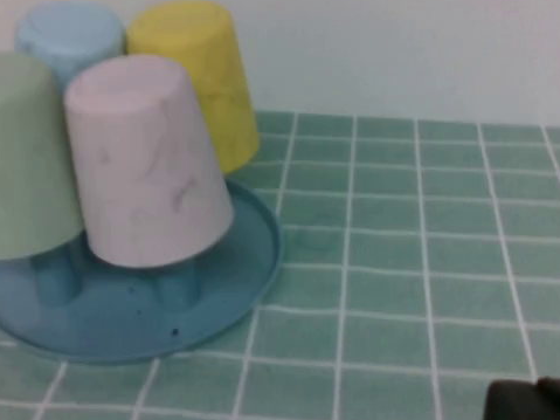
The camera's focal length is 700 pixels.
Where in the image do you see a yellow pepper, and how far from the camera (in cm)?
can't see any yellow pepper
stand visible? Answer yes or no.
yes
